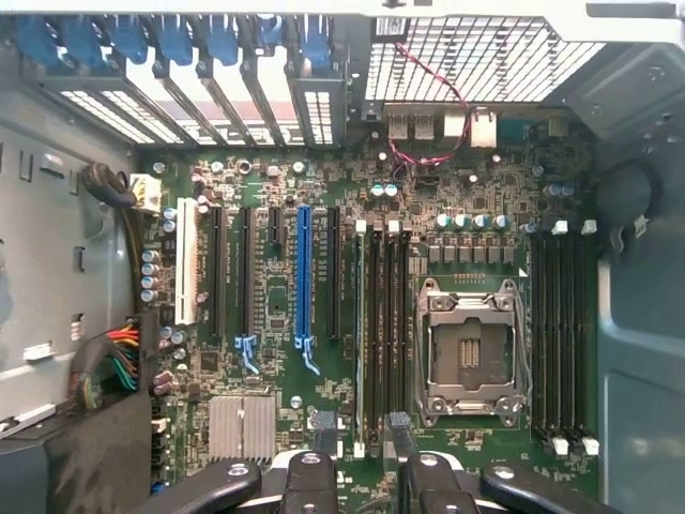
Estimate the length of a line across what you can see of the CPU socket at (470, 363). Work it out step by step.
Real size ~ 8.4 cm
Opposite edges: (470, 292), (470, 414)
Size in pixels = 414 - 292 = 122 px
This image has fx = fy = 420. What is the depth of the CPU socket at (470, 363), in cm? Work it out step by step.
Depth = focal length * real size / size in pixels = 420 * 8.4 / 122 = 28.9 cm
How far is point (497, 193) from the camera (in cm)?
30.1
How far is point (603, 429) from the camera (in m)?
0.288
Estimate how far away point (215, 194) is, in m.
0.300
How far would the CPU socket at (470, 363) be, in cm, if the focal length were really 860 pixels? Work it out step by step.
Depth = focal length * real size / size in pixels = 860 * 8.4 / 122 = 59.2 cm
